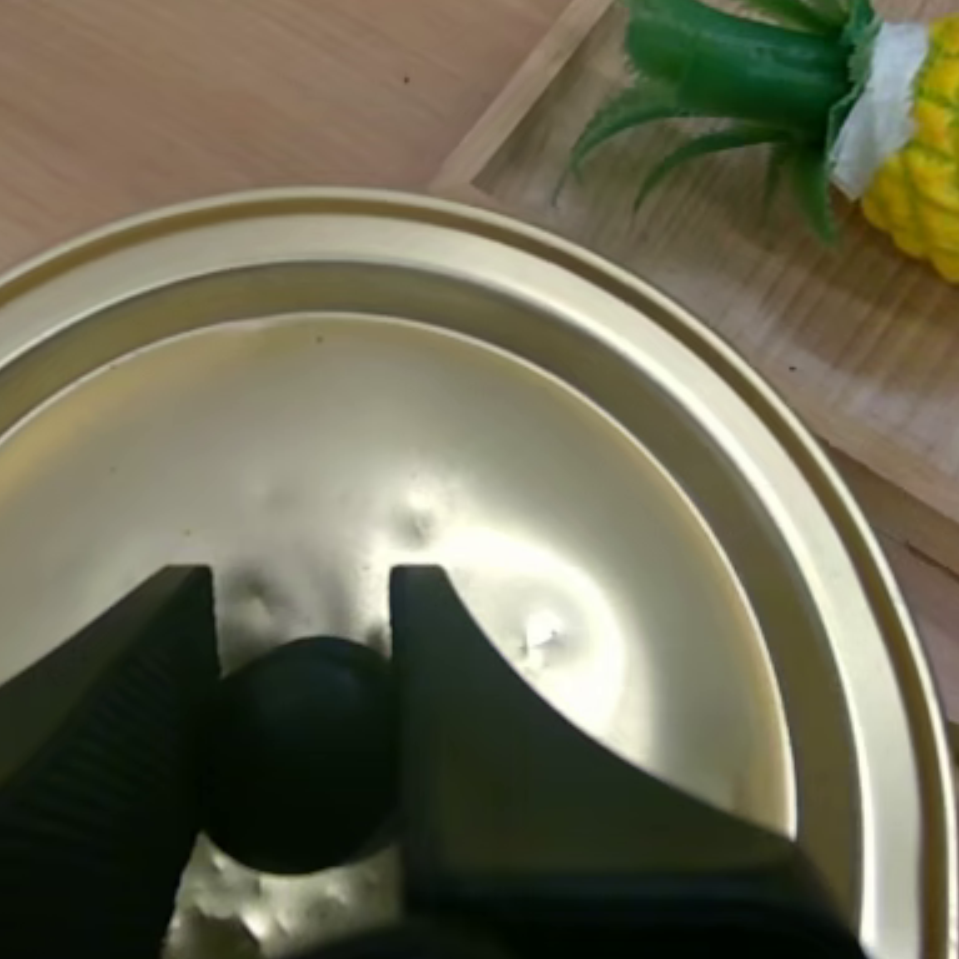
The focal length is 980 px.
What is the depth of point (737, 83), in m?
0.190
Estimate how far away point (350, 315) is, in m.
0.153
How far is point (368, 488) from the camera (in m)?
0.145
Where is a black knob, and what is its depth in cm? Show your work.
Pixel: (303, 732)
Edges: (298, 640), (298, 872)
Size in the image = 872 - 640 = 232 px
Physical size: about 2.6 cm
Distance from the camera = focal length * physical size / size in the image = 980 * 2.6 / 232 = 11.0 cm
